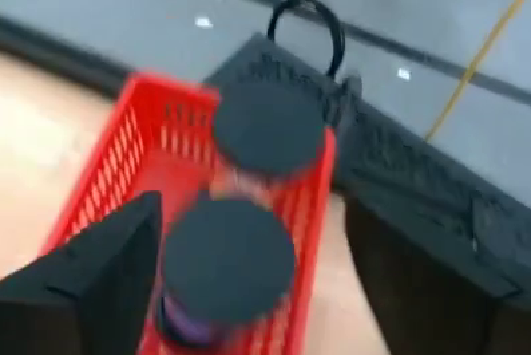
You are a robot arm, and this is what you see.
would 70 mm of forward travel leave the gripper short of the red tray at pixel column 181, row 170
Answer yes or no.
yes
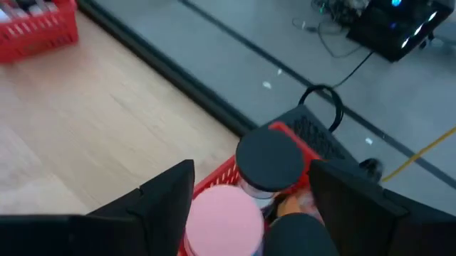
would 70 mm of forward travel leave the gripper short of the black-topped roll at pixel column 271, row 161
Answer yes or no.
no
